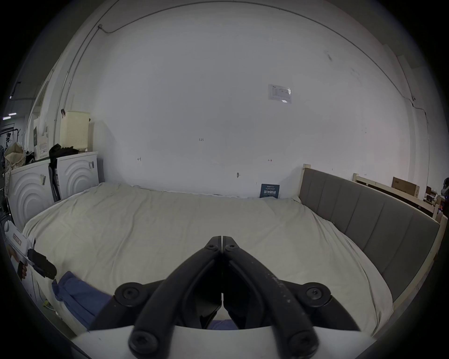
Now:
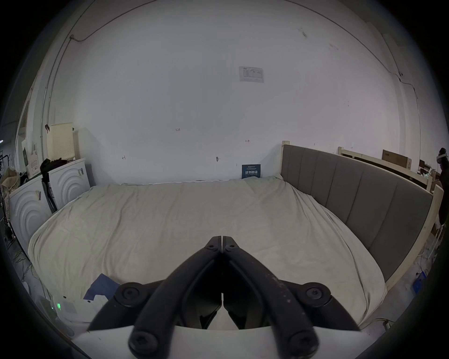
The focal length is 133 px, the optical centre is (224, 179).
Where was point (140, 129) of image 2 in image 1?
[161, 133]
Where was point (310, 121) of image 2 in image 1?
[330, 146]
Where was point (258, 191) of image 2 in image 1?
[278, 212]
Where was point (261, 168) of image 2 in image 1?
[279, 189]
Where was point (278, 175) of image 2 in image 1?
[296, 198]
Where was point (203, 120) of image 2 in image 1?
[228, 134]
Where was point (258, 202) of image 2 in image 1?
[281, 225]
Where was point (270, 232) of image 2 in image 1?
[296, 257]
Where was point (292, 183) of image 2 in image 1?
[311, 208]
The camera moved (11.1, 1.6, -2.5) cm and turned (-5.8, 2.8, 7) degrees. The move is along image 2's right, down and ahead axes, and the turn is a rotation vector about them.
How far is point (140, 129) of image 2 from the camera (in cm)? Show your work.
In image 1: (161, 133)
Lens distortion: too large to triangulate
Depth ~ 104.8 cm
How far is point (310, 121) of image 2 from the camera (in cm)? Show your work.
In image 1: (330, 146)
Lens distortion: too large to triangulate
Depth ~ 109.3 cm
